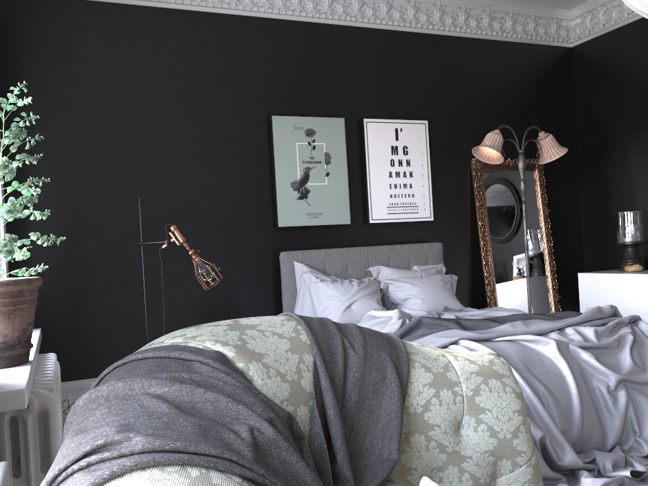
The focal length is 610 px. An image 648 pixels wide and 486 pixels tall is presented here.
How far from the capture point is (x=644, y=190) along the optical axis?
6559 millimetres

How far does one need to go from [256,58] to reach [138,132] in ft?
4.38

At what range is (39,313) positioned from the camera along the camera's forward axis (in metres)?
4.96

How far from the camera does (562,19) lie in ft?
23.7

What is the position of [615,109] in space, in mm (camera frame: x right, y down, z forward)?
(3219, -1478, 6845)

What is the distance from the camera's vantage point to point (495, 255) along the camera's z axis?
6.68 metres

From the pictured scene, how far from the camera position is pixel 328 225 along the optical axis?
596 cm

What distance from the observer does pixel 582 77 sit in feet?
23.8

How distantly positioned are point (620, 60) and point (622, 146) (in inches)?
36.6

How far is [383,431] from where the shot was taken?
4.88ft

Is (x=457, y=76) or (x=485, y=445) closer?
(x=485, y=445)

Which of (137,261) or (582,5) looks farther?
(582,5)

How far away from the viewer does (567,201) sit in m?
7.27

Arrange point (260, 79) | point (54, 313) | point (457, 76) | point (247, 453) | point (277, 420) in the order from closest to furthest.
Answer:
point (247, 453) → point (277, 420) → point (54, 313) → point (260, 79) → point (457, 76)

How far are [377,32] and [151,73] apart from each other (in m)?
2.36

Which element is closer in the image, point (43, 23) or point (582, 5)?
point (43, 23)

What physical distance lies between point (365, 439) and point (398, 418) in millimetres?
98

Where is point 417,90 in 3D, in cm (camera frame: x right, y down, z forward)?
(98, -160, 648)

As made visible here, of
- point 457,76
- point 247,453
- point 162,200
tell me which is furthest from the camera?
point 457,76

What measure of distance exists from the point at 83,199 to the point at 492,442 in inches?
171

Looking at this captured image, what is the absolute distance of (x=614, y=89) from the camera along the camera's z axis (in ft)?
22.4

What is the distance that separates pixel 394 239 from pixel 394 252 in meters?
0.23

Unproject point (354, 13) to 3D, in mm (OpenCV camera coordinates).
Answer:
(306, -2290, 6142)
